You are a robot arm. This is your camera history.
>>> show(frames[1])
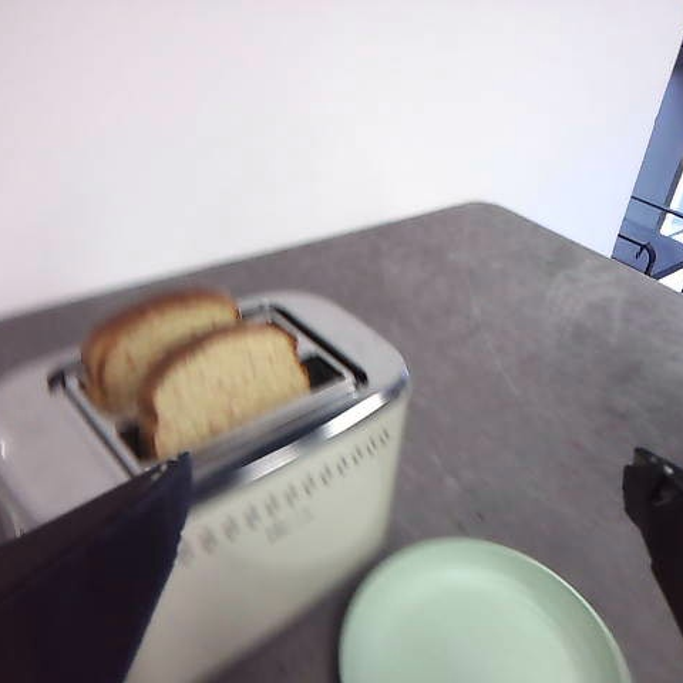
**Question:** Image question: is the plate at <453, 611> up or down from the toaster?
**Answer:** down

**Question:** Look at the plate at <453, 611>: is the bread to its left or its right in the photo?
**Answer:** left

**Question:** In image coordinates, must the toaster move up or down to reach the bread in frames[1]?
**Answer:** up

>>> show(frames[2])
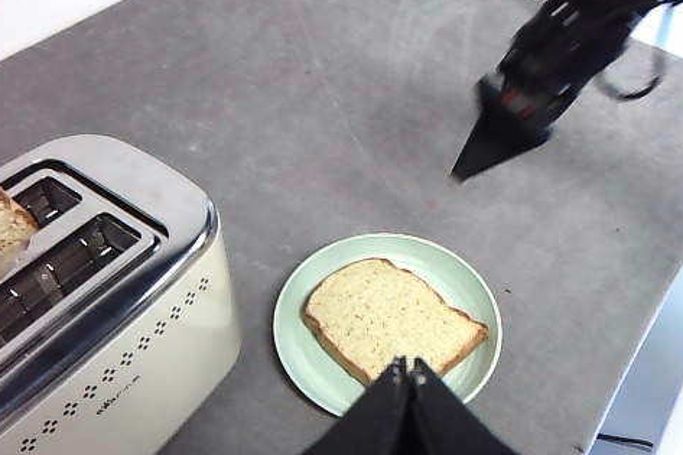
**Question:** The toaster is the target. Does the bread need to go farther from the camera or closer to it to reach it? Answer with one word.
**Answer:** closer

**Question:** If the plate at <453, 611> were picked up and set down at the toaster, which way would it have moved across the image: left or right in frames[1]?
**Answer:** left

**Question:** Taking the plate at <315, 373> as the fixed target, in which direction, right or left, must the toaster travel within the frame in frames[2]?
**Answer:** right

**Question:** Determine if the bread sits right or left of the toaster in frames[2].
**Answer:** right

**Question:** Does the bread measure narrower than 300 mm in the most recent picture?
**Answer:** yes

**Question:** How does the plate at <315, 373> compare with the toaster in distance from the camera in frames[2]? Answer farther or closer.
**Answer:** farther

